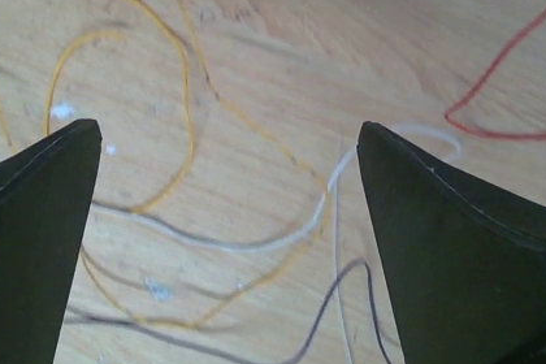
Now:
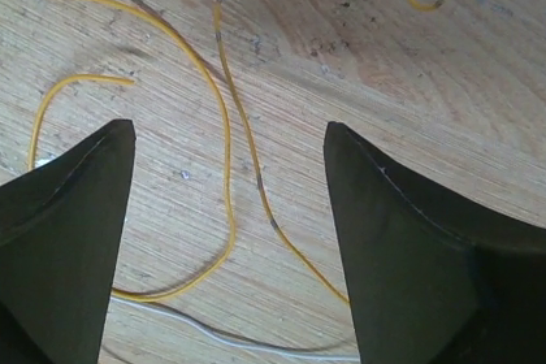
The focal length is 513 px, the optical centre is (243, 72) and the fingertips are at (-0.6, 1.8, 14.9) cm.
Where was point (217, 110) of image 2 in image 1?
[177, 60]
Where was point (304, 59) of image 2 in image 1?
[231, 21]
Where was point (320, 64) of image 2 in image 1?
[241, 24]
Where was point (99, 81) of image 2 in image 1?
[98, 45]
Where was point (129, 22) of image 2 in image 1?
[119, 5]
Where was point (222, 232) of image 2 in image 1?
[184, 152]
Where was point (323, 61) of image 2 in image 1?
[243, 22]
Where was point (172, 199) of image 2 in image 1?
[148, 129]
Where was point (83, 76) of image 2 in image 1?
[88, 43]
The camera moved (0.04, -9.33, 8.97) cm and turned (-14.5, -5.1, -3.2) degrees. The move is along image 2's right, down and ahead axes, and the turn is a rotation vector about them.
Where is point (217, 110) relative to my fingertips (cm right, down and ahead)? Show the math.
Same point in image 1: (177, 60)
Lens distortion: small
With the camera's turn undone = (177, 60) rotated by (14.5, 5.1, 3.2) degrees = (226, -76)
Shift in y = -76 - 110 = -186 px
Pixels from centre = -76 - 72 = -148 px
Depth = (focal length * move down - pixels from centre * move ahead) / shift = (513 * (-9.33) - (-148) * 8.97) / (-186) = (-4786.29 - (-1327.56)) / (-186) = -3458.73 / (-186) = 18.6 cm
Right of the camera = (x - centre x) * depth / focal length = (217 - 243) * 18.6 / 513 = -0.9 cm
Down from the camera = (y - centre y) * depth / focal length = (110 - 72) * 18.6 / 513 = 1.4 cm
Offset = (right, down, depth) - fingertips = (-0.9, 1.4, 18.6) - (-0.6, 1.8, 14.9) = (-0.3, -0.4, 3.7) cm
If I closed now, would that point be between the fingertips? no
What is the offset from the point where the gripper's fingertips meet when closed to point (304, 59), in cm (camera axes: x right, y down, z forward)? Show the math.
Same point in image 1: (231, 21)
Lens distortion: small
With the camera's turn undone = (231, 21) rotated by (14.5, 5.1, 3.2) degrees = (284, -116)
Shift in y = -116 - 59 = -175 px
Pixels from centre = -116 - 72 = -188 px
Depth = (focal length * move down - pixels from centre * move ahead) / shift = (513 * (-9.33) - (-188) * 8.97) / (-175) = (-4786.29 - (-1686.36)) / (-175) = -3099.93 / (-175) = 17.7 cm
Right of the camera = (x - centre x) * depth / focal length = (304 - 243) * 17.7 / 513 = 2.1 cm
Down from the camera = (y - centre y) * depth / focal length = (59 - 72) * 17.7 / 513 = -0.4 cm
Offset = (right, down, depth) - fingertips = (2.1, -0.4, 17.7) - (-0.6, 1.8, 14.9) = (2.7, -2.2, 2.8) cm
If I closed now, would that point be between the fingertips? no
